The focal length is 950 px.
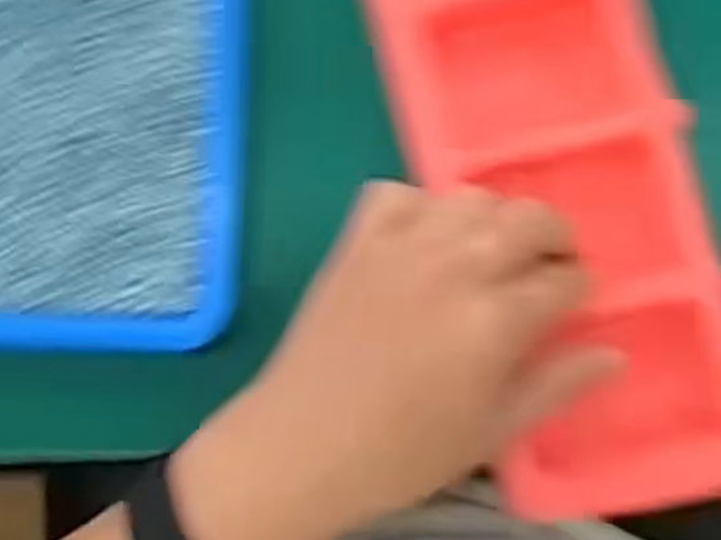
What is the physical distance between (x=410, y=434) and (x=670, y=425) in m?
0.102

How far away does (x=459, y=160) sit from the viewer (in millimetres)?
384

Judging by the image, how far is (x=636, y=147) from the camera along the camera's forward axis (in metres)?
0.379

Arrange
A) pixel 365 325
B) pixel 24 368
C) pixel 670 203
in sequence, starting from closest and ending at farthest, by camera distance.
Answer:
pixel 365 325
pixel 670 203
pixel 24 368

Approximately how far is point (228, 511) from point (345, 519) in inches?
1.59

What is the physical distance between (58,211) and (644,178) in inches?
9.37

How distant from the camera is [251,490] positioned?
0.329 m

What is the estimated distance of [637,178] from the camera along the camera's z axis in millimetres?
378

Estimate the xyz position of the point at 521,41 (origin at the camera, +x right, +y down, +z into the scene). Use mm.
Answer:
(63, -91, 378)

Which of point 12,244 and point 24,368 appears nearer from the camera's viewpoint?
point 12,244

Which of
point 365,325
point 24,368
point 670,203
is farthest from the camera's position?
point 24,368

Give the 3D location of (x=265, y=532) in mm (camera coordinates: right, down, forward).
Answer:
(-33, 88, 330)

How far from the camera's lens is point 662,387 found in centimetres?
37.6

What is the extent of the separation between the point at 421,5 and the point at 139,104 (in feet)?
0.414

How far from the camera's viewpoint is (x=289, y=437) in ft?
1.088

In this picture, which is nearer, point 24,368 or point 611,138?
point 611,138

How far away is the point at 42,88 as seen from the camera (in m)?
0.397

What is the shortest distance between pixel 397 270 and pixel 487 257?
0.031m

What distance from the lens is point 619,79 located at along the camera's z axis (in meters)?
0.378

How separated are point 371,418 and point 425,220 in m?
0.072

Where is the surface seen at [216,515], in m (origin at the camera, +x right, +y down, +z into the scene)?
(-0.049, 0.083, 0.329)

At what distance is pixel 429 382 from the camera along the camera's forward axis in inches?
13.26

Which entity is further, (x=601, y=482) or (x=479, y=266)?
(x=601, y=482)
